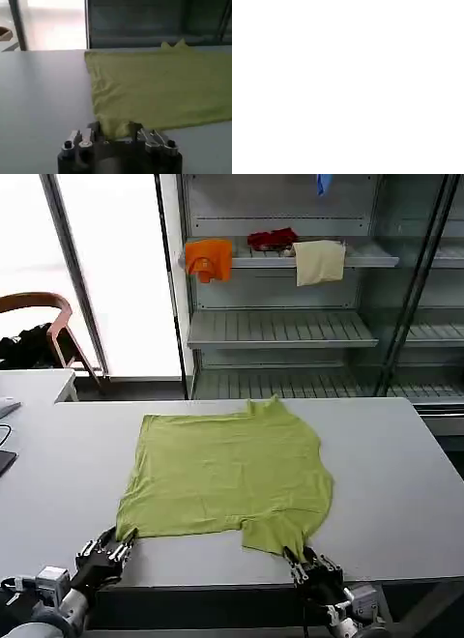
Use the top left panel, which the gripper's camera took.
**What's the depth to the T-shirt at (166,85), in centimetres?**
It's roughly 35.6cm from the lens.

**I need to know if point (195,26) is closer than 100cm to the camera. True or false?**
false

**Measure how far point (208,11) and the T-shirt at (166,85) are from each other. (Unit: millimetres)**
The distance is about 1583mm.

